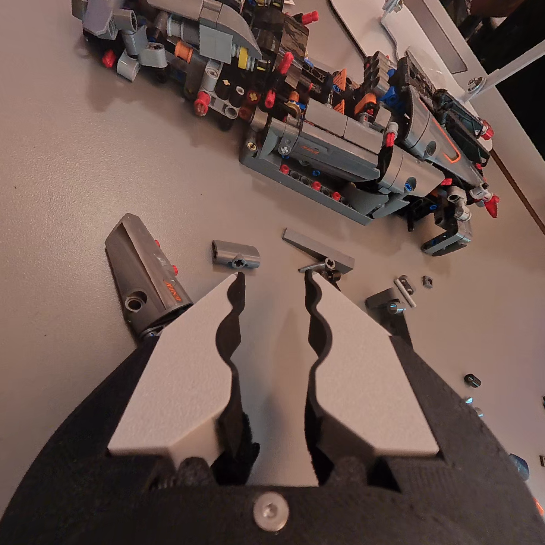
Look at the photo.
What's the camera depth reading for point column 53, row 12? about 17.3 cm
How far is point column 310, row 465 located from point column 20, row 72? about 23.0 cm
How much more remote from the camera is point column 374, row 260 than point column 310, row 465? about 8.0 cm
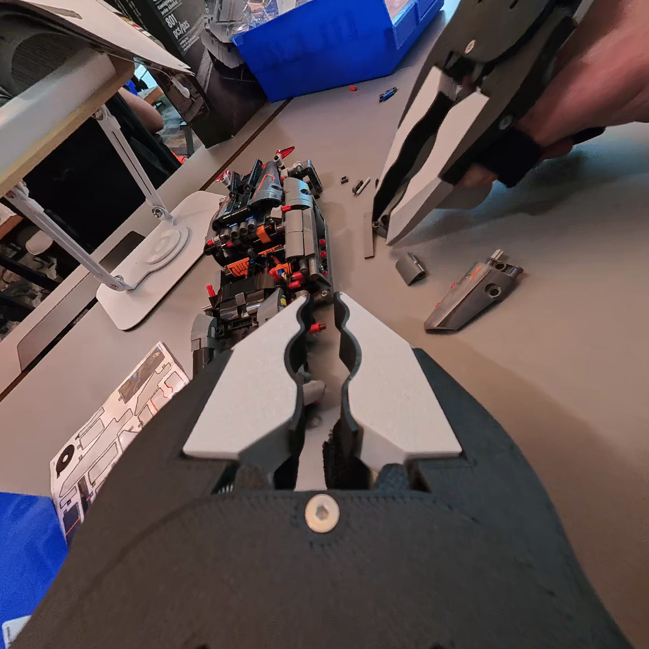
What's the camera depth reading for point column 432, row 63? about 18.1 cm
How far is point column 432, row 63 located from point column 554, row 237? about 14.1 cm
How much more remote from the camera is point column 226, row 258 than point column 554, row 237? about 9.4 cm
